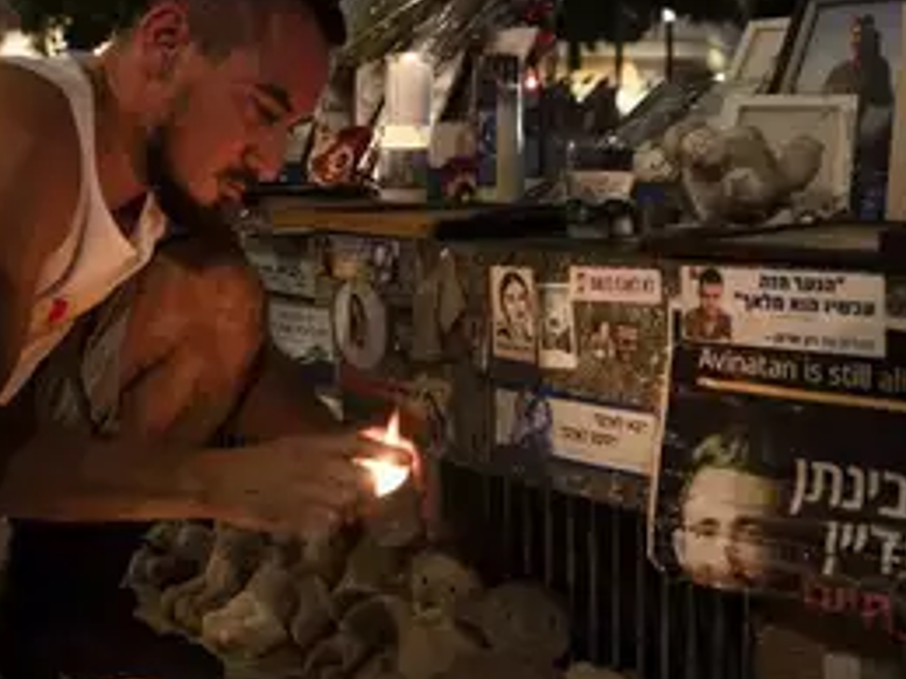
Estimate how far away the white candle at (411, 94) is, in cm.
388.5
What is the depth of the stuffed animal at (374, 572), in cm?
364.1
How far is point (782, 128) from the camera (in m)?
3.182
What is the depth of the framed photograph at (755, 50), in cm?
405.1
